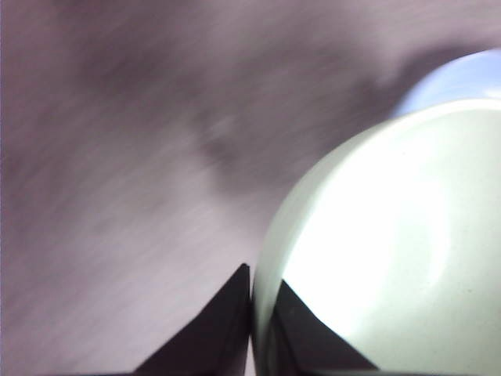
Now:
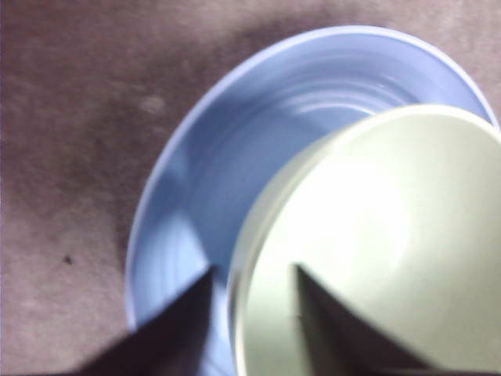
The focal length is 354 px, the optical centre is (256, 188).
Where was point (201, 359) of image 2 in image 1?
on the gripper
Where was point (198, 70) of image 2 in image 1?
[414, 68]
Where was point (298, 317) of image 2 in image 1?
on the gripper
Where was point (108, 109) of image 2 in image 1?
[367, 80]
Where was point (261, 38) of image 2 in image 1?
[449, 57]
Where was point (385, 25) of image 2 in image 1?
out of view
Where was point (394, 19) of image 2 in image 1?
out of view
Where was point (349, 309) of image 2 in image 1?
on the gripper
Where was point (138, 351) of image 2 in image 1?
on the gripper
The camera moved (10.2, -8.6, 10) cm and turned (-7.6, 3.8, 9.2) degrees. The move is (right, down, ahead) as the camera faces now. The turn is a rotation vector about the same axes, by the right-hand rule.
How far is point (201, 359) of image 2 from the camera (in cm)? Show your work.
In image 1: it moves with the camera, so can't triangulate
Depth ≈ 9.6 cm
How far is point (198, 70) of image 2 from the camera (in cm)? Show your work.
In image 1: (414, 68)
Lens distortion: small
Corrected for the turn = (414, 68) rotated by (7.6, -3.8, -9.2) degrees = (370, -6)
Disparity in x = 370 - 198 = 172 px
Pixels from centre = 370 - 256 = 114 px
Depth = (focal length * move right - pixels from centre * move ahead) / disparity = (354 * 10.2 - 114 * 10) / 172 = (3610.8 - 1140) / 172 = 2470.8 / 172 = 14.4 cm
